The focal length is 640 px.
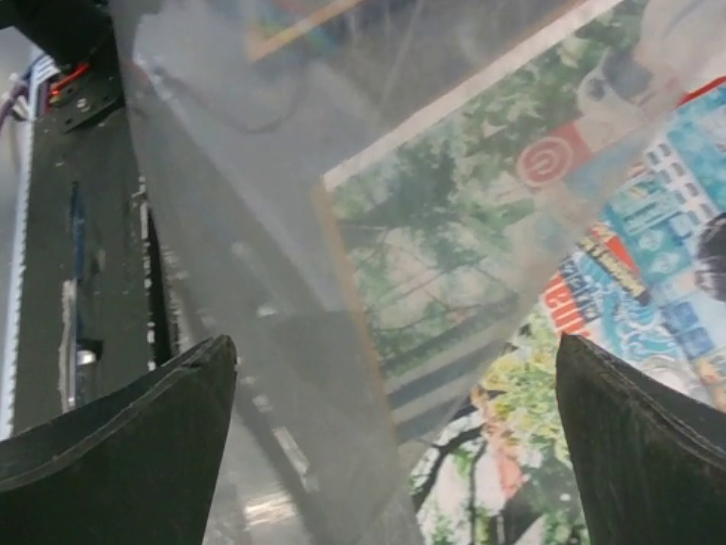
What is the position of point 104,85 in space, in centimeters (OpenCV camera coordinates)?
(-21.6, -15.7, 55.2)

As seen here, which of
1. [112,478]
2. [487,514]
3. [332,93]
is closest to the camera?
[112,478]

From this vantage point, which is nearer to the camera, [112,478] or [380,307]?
[112,478]

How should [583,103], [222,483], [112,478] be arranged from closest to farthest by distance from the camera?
[112,478]
[583,103]
[222,483]

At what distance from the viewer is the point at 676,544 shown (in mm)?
82

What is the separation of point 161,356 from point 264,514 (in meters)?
0.128

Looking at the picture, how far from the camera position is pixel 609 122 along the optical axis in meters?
0.299

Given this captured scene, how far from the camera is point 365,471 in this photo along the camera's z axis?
30.3cm

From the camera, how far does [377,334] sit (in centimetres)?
32.9

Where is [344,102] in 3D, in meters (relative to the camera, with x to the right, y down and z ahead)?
(-0.011, -0.111, 0.422)

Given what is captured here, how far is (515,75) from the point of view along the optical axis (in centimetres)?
34.2

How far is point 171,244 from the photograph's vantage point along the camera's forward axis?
44.0 centimetres

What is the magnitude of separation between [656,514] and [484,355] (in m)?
0.202

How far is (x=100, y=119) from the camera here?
0.542m

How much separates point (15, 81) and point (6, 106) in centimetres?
3.8

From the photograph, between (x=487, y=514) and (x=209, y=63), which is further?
(x=209, y=63)

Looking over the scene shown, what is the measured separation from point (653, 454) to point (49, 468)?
0.079 metres

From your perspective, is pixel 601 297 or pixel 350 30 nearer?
pixel 601 297

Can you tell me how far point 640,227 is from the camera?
27.0 centimetres

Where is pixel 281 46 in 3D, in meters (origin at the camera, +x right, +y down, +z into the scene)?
(-0.059, -0.166, 0.479)

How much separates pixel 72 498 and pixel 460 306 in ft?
0.800

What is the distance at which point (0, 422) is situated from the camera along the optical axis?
1.420ft

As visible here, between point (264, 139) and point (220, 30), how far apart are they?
0.466 ft
